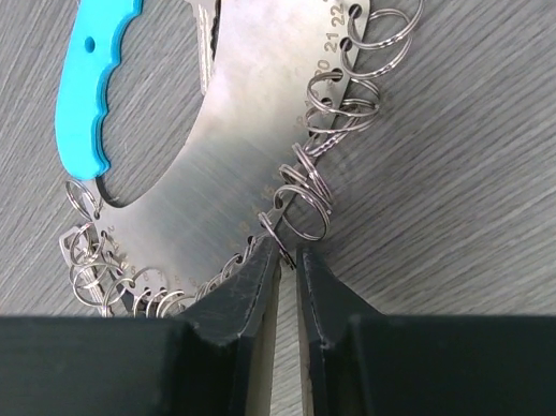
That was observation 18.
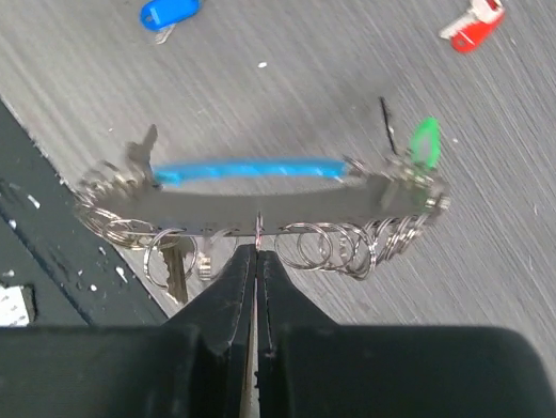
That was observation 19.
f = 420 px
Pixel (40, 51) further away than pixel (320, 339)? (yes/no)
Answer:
yes
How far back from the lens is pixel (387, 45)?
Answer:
33.7 centimeters
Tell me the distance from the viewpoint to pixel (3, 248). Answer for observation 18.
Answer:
24.9 centimeters
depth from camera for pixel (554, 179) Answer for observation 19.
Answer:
36.2 centimeters
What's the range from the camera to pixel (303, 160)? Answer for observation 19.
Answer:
34.8 centimeters
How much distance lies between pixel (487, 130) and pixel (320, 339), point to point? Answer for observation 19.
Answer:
37.0 centimeters
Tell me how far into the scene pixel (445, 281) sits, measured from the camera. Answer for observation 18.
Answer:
12.8 centimeters
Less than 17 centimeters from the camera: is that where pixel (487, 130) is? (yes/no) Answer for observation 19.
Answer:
no
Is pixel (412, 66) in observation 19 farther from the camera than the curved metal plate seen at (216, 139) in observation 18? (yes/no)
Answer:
yes
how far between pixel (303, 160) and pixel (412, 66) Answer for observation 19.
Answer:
11.7 centimeters
